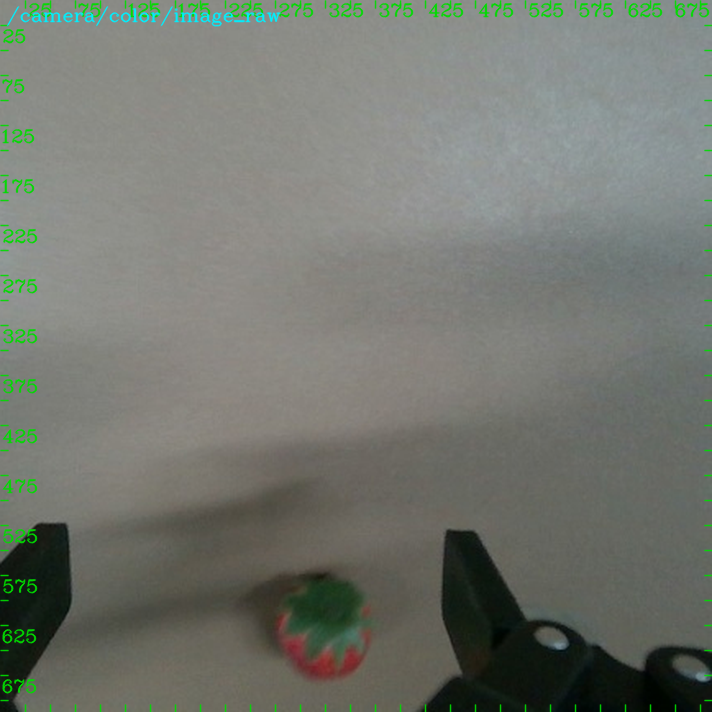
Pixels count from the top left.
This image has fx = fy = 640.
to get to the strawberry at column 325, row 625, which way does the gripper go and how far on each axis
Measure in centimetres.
1.9 centimeters right; 3.8 centimeters down; 3.7 centimeters forward

